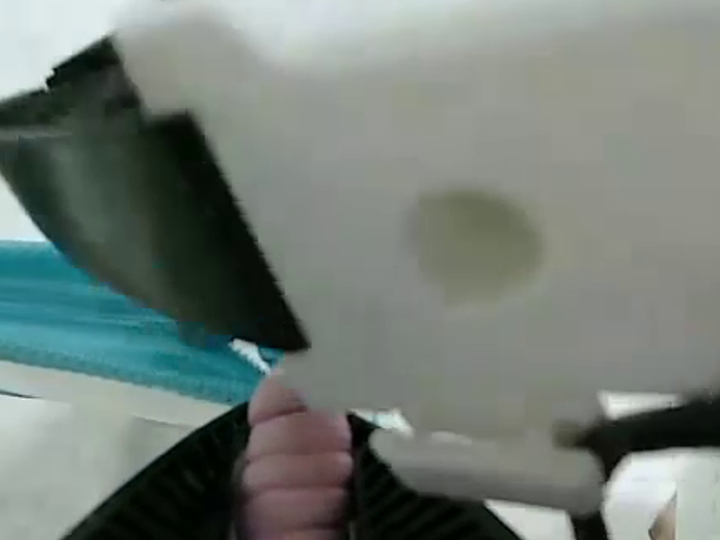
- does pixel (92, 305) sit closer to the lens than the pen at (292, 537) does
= no
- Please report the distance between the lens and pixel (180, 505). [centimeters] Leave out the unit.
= 9.9
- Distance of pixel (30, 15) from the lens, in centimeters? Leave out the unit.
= 41.9
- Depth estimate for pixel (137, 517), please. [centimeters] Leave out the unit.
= 9.5
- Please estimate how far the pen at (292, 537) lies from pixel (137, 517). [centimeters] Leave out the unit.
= 2.1
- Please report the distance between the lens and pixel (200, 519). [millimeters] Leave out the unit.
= 97
